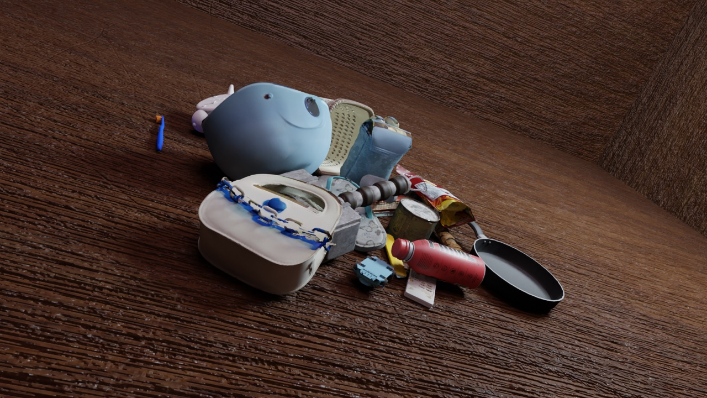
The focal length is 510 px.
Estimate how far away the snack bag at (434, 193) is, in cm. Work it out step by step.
Edges: (396, 166), (467, 223)
Real size across the line of sight ≈ 21.2 cm
Apparent size = √((467 - 396)² + (223 - 166)²) = 91 px
Depth = focal length × real size / apparent size = 510 × 21.2 / 91 = 118.8 cm
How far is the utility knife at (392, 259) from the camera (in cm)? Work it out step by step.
Edges: (387, 234), (404, 277)
Real size across the line of sight ≈ 8.9 cm
Apparent size = √((404 - 387)² + (277 - 234)²) = 46 px
Depth = focal length × real size / apparent size = 510 × 8.9 / 46 = 98.7 cm
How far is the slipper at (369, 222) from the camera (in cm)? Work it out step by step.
Edges: (365, 175), (365, 252)
Real size across the line of sight ≈ 15.4 cm
Apparent size = 252 - 175 = 77 px
Depth = focal length × real size / apparent size = 510 × 15.4 / 77 = 102.0 cm
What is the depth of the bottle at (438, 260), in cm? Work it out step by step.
Edges: (392, 246), (484, 277)
Real size across the line of sight ≈ 17.6 cm
Apparent size = √((484 - 392)² + (277 - 246)²) = 97 px
Depth = focal length × real size / apparent size = 510 × 17.6 / 97 = 92.5 cm
